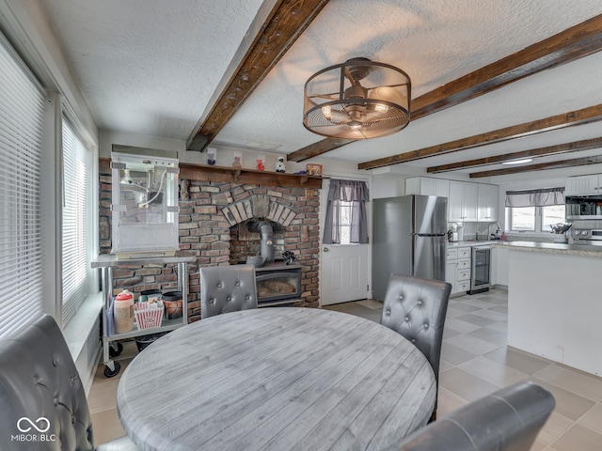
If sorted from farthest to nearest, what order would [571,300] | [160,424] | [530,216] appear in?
[530,216]
[571,300]
[160,424]

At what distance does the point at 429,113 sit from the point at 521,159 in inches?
103

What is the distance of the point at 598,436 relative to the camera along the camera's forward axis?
5.93ft

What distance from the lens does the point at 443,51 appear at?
5.36 ft

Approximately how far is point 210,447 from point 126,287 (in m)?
2.80

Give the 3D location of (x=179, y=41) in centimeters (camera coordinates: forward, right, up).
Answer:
(154, -63, 95)

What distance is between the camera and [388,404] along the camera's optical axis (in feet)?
3.13

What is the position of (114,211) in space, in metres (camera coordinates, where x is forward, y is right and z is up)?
(2.55, -1.60, 0.12)

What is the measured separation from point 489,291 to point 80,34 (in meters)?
6.46

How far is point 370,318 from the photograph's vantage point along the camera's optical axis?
13.0 ft

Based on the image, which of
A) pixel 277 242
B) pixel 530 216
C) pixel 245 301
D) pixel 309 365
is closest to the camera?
pixel 309 365

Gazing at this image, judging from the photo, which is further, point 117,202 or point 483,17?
point 117,202

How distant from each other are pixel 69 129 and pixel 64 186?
0.53m

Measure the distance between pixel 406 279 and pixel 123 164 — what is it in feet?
8.24

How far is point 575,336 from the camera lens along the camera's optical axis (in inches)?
105

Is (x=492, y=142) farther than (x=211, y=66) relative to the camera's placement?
Yes

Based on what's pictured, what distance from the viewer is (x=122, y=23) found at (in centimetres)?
140

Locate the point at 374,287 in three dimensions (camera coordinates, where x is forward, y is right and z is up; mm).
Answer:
(4875, 1213, -1012)

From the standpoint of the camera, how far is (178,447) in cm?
77

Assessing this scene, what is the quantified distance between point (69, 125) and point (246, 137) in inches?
62.4

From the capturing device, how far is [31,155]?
4.98ft

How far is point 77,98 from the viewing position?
2031 millimetres

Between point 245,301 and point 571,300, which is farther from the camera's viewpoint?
point 571,300
